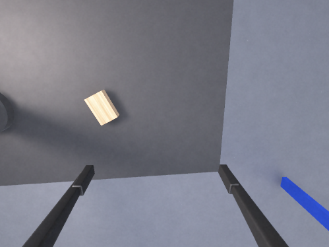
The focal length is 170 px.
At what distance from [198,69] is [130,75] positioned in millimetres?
136

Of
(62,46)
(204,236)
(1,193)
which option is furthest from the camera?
(204,236)

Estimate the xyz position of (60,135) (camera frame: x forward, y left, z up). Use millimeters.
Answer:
(366, 220, -24)

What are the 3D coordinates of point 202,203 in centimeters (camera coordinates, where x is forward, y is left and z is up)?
(134.7, -29.9, -62.2)

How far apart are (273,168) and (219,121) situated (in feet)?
3.928

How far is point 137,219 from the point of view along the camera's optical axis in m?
1.352

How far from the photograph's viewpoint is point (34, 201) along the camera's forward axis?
1236 millimetres

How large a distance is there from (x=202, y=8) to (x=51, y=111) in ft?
1.149

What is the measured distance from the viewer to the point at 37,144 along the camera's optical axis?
369mm

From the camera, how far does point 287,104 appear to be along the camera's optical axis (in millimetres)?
1144

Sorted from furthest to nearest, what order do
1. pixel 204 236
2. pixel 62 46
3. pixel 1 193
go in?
pixel 204 236 > pixel 1 193 > pixel 62 46

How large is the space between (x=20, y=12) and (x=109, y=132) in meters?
0.254

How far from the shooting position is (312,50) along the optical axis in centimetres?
104.9

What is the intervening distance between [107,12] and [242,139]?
1.140 metres

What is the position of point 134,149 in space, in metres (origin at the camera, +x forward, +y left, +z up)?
(0.388, 0.068, -0.059)

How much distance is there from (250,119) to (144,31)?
1048 mm

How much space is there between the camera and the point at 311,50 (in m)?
1.048

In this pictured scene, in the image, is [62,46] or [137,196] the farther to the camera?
[137,196]

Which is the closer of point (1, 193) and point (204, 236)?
point (1, 193)

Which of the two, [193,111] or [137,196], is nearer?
[193,111]

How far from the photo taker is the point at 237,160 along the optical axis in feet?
4.103

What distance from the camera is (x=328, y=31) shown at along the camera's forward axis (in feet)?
3.347

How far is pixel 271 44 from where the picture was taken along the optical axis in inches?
40.18
